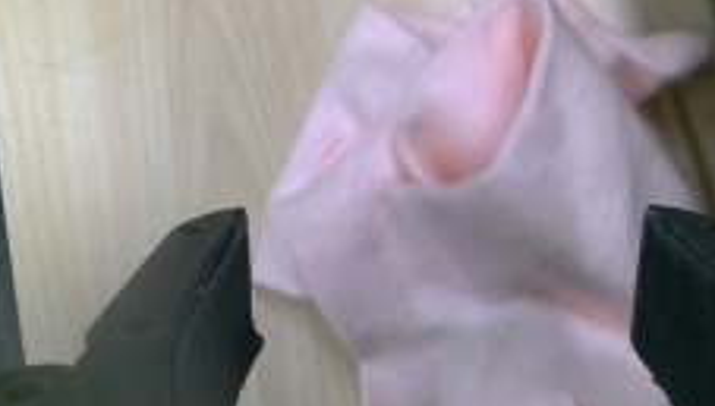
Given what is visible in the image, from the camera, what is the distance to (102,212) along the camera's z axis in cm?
20.4

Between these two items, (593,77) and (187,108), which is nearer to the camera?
(593,77)

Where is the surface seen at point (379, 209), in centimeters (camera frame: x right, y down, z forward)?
(0.5, 0.2, 16.5)

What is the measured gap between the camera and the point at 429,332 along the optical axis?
17.9 centimetres

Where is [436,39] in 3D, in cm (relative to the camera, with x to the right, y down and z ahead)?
(2.2, -4.5, 18.9)

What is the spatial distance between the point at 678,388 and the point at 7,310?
27.4 centimetres

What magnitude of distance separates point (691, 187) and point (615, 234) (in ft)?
0.127

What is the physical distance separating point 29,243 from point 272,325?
0.258 ft

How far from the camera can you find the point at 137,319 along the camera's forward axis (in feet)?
0.243

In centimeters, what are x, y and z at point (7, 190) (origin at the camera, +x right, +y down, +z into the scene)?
(-10.5, -0.4, 21.0)

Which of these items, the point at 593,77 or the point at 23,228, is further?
the point at 23,228

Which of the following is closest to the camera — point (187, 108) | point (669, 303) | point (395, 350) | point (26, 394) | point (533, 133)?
point (26, 394)

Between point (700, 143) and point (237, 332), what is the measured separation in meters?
0.139

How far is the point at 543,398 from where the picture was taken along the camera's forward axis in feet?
0.575

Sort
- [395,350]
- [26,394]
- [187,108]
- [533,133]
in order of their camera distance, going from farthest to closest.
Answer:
1. [187,108]
2. [395,350]
3. [533,133]
4. [26,394]

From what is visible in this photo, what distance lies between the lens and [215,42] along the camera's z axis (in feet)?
0.674

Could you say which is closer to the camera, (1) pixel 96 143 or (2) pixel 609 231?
(2) pixel 609 231

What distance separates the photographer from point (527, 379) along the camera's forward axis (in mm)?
176

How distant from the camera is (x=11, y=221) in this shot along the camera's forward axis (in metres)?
0.209

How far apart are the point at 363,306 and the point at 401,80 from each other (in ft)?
0.197

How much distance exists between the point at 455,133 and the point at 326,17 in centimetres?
6.5

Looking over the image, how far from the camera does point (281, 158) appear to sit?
0.197 metres

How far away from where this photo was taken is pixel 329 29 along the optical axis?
0.200 m
